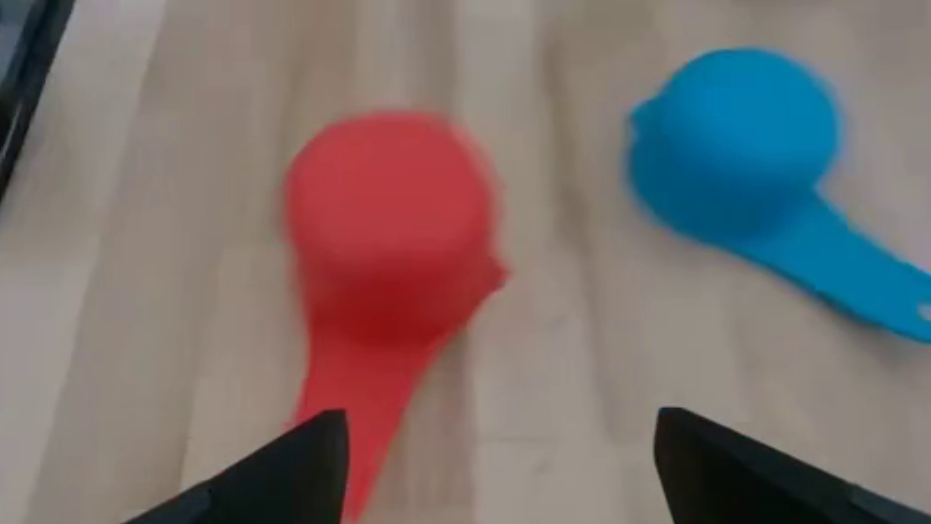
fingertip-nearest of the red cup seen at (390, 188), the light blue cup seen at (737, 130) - The red cup.
